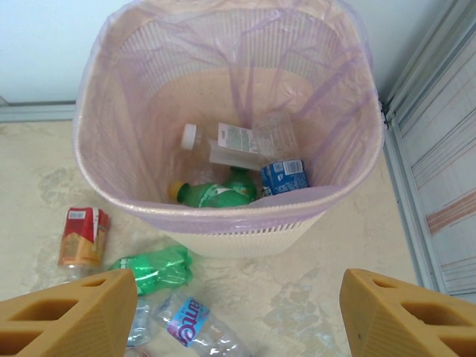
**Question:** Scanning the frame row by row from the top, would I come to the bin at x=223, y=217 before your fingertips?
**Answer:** Yes.

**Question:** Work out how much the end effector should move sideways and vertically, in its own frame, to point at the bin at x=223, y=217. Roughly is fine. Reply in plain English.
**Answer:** Shift 1 centimetre left and 4 centimetres down.

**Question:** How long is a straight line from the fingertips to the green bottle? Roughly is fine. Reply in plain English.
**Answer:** The fingertips are 31 centimetres from the green bottle.

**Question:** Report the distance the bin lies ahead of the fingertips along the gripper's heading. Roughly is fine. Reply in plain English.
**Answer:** 10 centimetres forward.

